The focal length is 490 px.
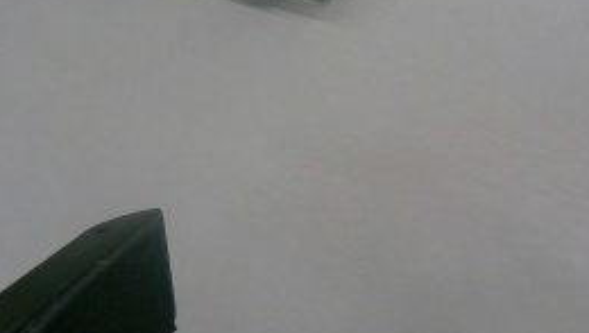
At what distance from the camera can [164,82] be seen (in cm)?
24.8

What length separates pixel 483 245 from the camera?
0.17 metres

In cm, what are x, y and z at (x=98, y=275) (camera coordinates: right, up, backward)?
(-2.7, -1.5, -7.2)

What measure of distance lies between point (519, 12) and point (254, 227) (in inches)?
7.34

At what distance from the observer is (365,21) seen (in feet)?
0.86

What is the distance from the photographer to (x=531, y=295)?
16.0cm

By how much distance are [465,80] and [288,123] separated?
0.284ft

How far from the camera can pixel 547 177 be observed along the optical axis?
0.623 feet

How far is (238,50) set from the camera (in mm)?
258

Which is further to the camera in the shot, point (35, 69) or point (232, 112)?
point (35, 69)

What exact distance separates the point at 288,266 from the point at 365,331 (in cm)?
3.7

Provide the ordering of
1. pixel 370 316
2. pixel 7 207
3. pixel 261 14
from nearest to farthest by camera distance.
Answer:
pixel 370 316 < pixel 7 207 < pixel 261 14

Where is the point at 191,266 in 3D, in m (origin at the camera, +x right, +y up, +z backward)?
(-0.037, -0.036, -0.184)

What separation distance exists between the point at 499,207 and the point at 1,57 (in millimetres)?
250

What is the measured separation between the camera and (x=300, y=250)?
7.18 inches

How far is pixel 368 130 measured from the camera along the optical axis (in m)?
0.22

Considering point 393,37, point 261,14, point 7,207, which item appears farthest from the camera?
point 261,14

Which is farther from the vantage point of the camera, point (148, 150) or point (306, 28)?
point (306, 28)

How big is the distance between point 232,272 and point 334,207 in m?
0.05

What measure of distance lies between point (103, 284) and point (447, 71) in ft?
0.66

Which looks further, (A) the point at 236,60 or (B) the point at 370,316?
(A) the point at 236,60

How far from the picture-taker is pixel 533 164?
195 mm

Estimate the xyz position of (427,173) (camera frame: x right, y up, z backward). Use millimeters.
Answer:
(55, -3, -198)
